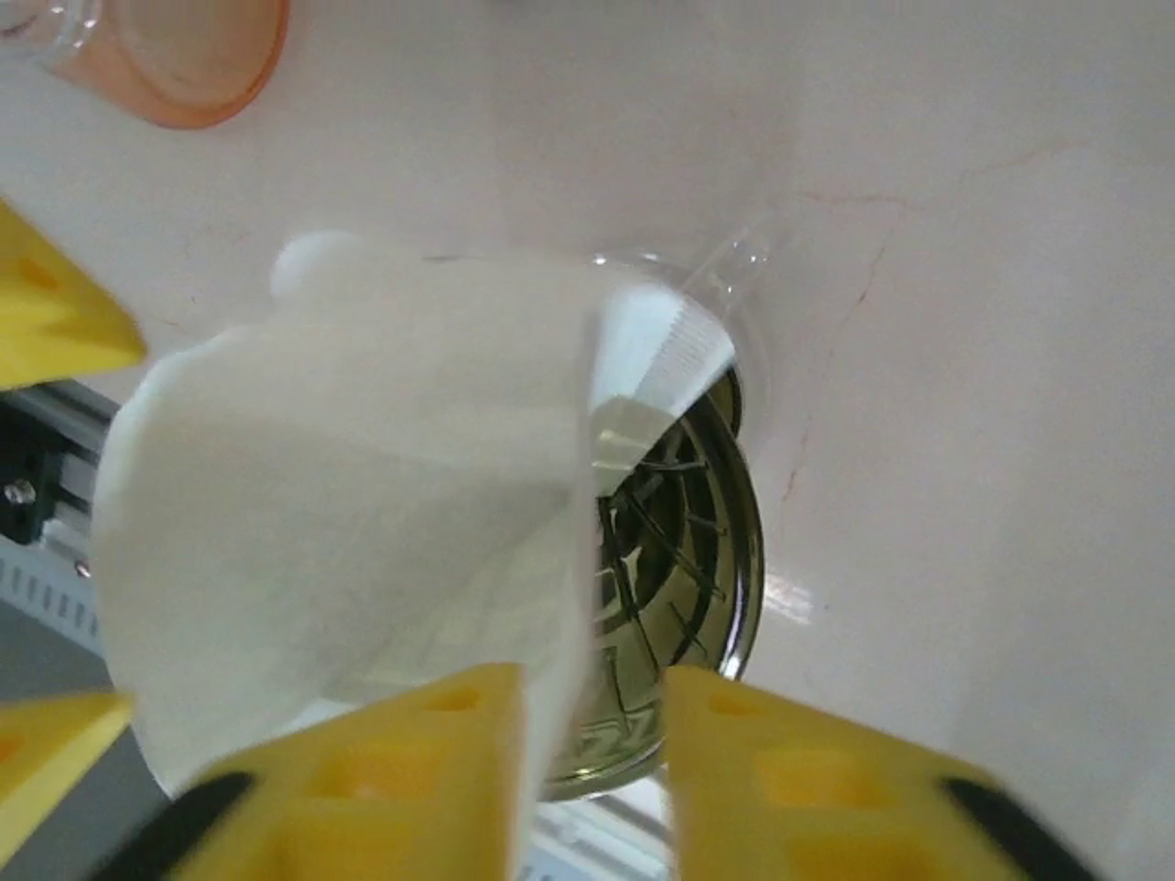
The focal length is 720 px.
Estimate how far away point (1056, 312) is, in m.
0.251
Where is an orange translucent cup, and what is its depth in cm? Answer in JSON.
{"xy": [177, 46], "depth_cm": 29.9}
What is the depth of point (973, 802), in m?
0.060
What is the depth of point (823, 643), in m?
0.301
